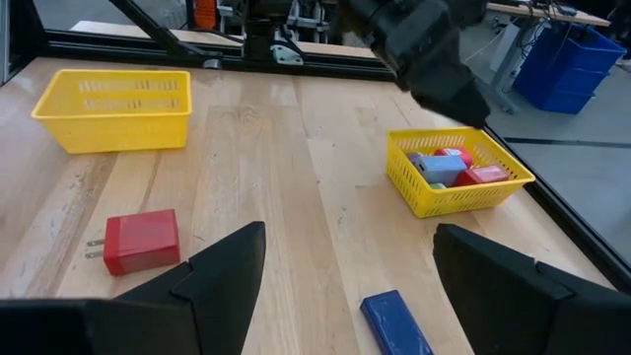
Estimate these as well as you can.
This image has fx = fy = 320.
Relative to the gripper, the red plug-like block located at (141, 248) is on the left.
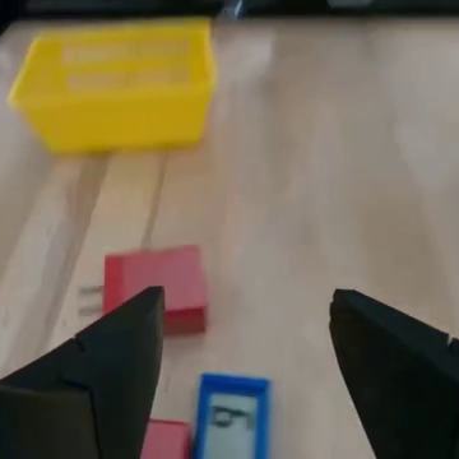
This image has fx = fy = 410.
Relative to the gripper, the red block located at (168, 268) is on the left.
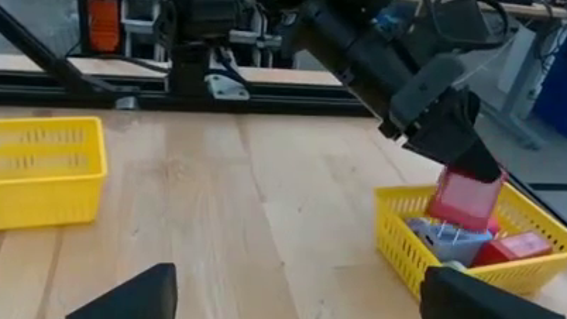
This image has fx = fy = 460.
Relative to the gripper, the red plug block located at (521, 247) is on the right.
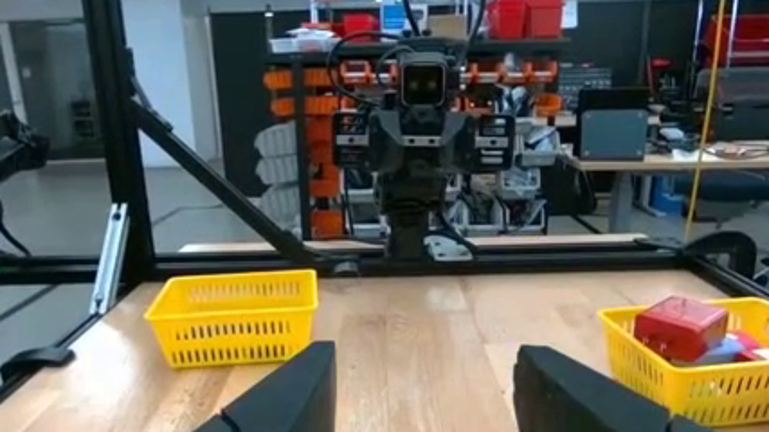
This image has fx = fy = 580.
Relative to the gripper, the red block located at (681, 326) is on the right.
